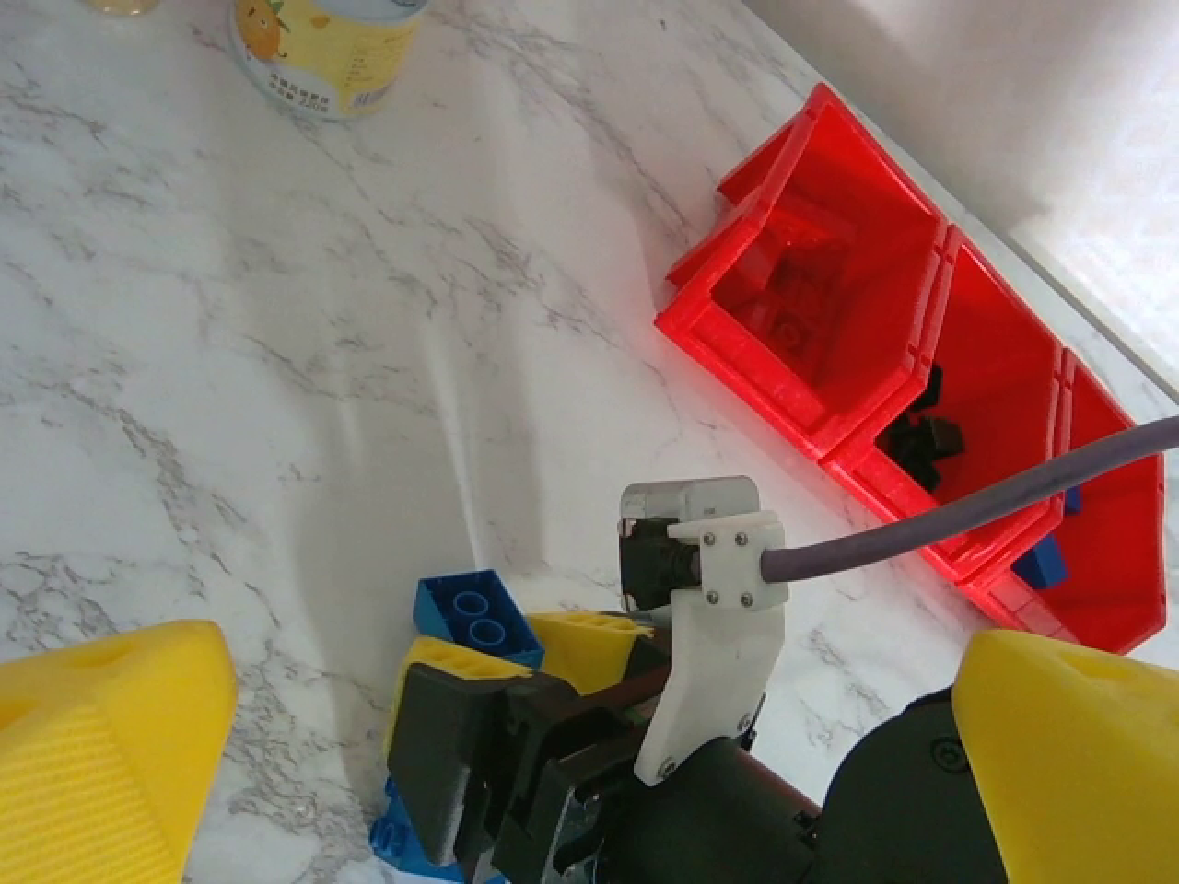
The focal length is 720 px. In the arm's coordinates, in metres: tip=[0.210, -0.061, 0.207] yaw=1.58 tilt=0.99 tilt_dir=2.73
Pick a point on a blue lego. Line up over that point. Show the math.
Blue lego: at (465, 608)
Going straight down, the gripper lands at: (297, 685)
Offset right in the picture: about 0.055 m
Offset up in the picture: about 0.029 m
Picture right, in the arm's axes = (cos(yaw), sin(yaw)) = (cos(1.58), sin(1.58)) = (-0.009, 1.000)
Picture up, in the arm's axes = (-sin(yaw), cos(yaw)) = (-1.000, -0.009)
Move = offset right * picture right + offset up * picture up = 0.055 * (-0.009, 1.000) + 0.029 * (-1.000, -0.009) = (-0.029, 0.055) m
New position = tip + move = (0.210, -0.061) + (-0.029, 0.055) = (0.181, -0.006) m
Length of the move = sqrt((-0.029)^2 + 0.055^2) = 0.062 m
Lined up before moving (within 0.02 m)? 0.062 >= 0.02, so no
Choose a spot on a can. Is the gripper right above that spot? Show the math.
Can: at (325, 56)
Going straight down, the gripper lands at: (297, 685)
Offset right in the picture: about -0.031 m, after correcting for the viewing angle (in raw pixels, the point is right of the landing spot)
Offset up in the picture: about 0.246 m
Picture right, in the arm's axes = (cos(yaw), sin(yaw)) = (cos(1.58), sin(1.58)) = (-0.009, 1.000)
Picture up, in the arm's axes = (-sin(yaw), cos(yaw)) = (-1.000, -0.009)
Move = offset right * picture right + offset up * picture up = -0.031 * (-0.009, 1.000) + 0.246 * (-1.000, -0.009) = (-0.246, -0.033) m
New position = tip + move = (0.210, -0.061) + (-0.246, -0.033) = (-0.036, -0.094) m
Length of the move = sqrt((-0.246)^2 + (-0.033)^2) = 0.248 m
Lined up (within 0.02 m)? 0.248 >= 0.02, so no
